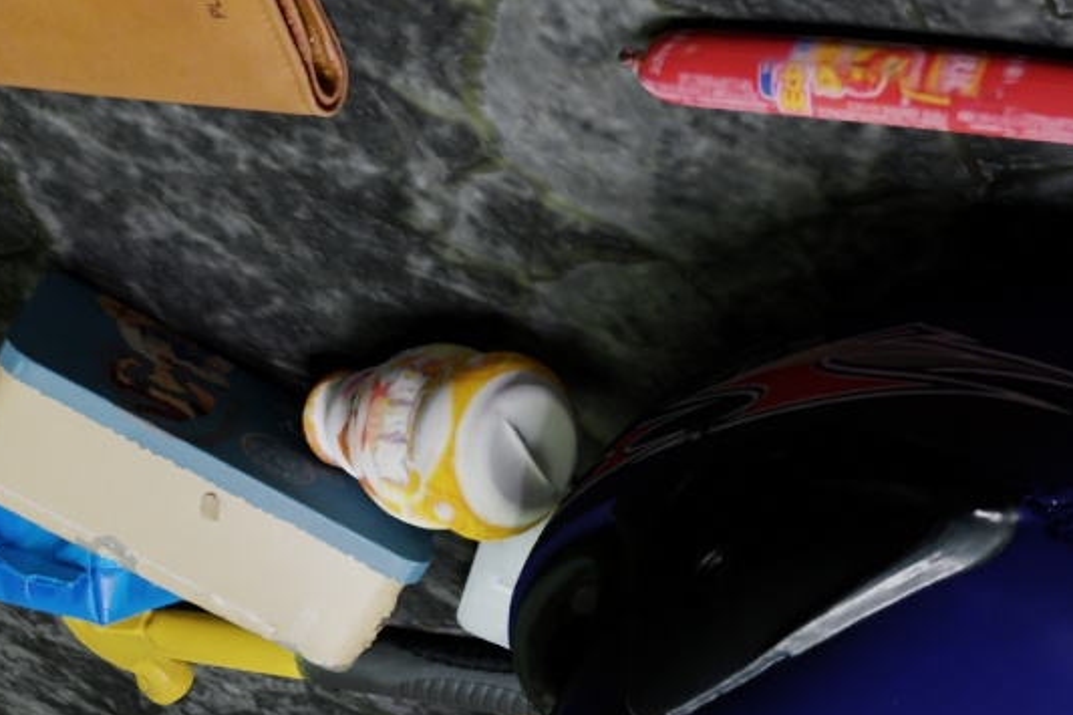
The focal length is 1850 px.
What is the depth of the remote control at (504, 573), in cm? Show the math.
Opposite edges: (546, 517), (505, 648)
Actual size parallel to the image plane ≈ 5.5 cm
Size in the image = √((546 − 505)² + (648 − 517)²) = 137 px
Distance from the camera = focal length × actual size / size in the image = 1850 × 5.5 / 137 = 74.3 cm
